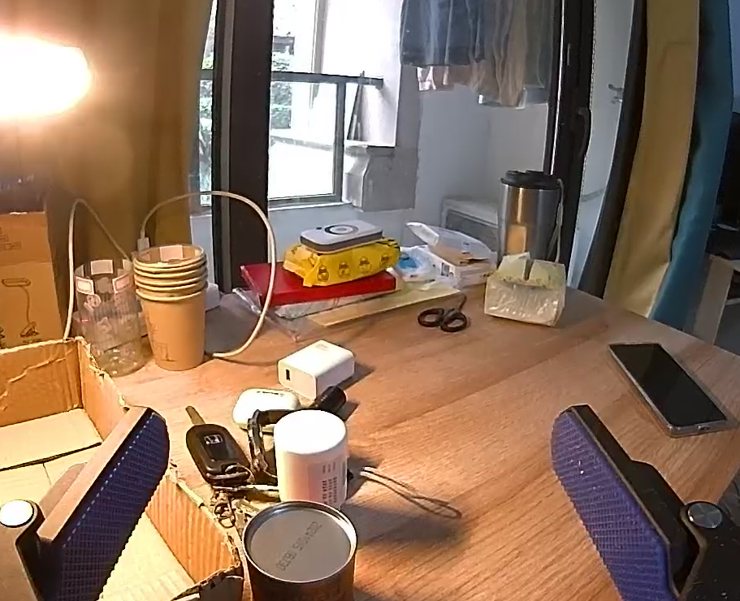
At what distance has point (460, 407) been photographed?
1.442 ft

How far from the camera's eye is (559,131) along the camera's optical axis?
43.98 inches

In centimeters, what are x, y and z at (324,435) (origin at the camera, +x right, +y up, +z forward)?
(-2.5, -7.7, 27.7)

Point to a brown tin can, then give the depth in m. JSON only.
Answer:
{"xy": [300, 572], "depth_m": 0.203}

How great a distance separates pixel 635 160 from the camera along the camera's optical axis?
1.076m

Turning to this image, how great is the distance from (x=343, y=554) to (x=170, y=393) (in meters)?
0.280

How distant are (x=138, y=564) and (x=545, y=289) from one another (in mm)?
511

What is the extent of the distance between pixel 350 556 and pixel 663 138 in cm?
116.4

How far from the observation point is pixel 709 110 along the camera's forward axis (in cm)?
90.6

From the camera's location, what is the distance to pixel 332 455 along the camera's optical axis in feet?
0.887

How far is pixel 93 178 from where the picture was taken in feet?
1.668

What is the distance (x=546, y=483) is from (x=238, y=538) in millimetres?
222

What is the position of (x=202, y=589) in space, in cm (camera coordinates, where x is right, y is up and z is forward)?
(-6.9, -12.3, 17.8)

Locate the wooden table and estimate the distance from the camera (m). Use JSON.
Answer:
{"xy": [513, 467], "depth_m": 0.363}

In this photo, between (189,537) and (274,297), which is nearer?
(189,537)

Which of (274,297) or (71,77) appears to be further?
(274,297)

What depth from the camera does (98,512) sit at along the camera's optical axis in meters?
0.076

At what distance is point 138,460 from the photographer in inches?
3.69

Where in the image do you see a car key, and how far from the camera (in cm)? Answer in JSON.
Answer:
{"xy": [213, 455], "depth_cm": 33.3}

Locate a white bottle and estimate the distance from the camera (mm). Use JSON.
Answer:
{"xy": [312, 459], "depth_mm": 266}

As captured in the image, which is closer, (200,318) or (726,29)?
(200,318)
